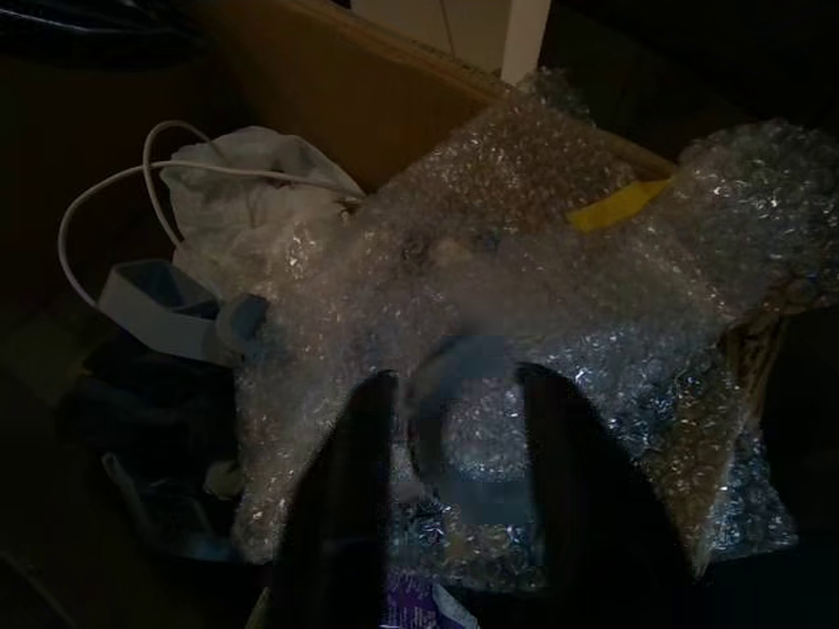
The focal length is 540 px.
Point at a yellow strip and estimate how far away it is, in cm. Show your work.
Location: (616, 202)
Endpoints: (575, 227), (670, 180)
Size in the image = √((670 − 575)² + (227 − 180)²) = 106 px
Actual size ≈ 4.4 cm
Distance from the camera = focal length × actual size ÷ size in the image = 540 × 4.4 ÷ 106 = 22.4 cm
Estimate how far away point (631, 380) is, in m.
0.18
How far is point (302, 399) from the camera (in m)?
0.23
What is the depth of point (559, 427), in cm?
9.0
